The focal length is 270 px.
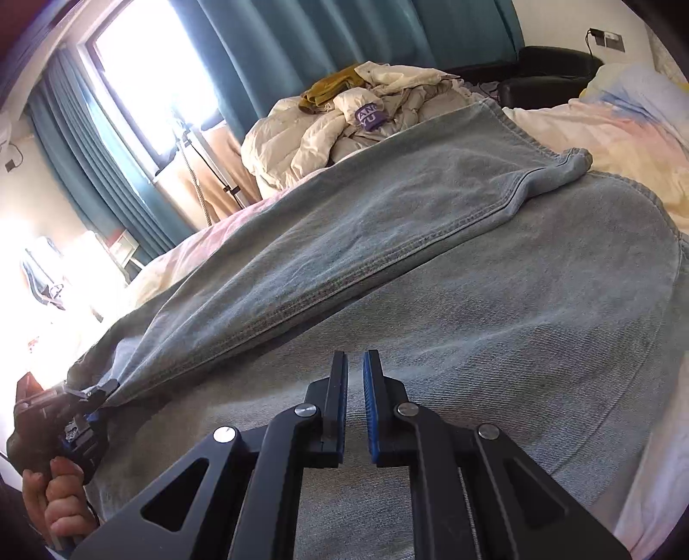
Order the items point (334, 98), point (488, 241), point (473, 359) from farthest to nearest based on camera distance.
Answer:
point (334, 98) > point (488, 241) > point (473, 359)

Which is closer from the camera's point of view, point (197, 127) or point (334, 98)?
point (334, 98)

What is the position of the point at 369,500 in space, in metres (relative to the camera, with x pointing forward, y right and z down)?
(0.115, 0.011, 0.122)

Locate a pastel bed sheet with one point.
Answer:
(602, 129)

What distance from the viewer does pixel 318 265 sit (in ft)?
0.784

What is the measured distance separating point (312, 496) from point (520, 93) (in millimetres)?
992

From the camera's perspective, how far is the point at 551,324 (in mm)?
130

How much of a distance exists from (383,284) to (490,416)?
0.435 ft

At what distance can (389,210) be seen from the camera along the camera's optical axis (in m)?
0.262

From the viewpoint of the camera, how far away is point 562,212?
17.8cm

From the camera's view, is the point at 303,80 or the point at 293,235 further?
the point at 303,80

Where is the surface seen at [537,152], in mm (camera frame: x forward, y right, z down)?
(246, 246, -179)

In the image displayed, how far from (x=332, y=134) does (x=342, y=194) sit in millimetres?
602

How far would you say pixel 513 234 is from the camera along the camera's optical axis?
19.8 centimetres

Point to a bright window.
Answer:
[151, 77]

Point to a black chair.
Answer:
(547, 73)

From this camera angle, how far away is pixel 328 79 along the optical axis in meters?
0.744

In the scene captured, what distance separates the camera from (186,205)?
1352mm

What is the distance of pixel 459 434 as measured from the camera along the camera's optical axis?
0.226ft

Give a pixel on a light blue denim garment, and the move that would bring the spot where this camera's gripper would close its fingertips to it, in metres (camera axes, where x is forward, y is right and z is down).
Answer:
(429,258), offset (0.087, 0.067, -0.062)

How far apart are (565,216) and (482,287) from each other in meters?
0.117
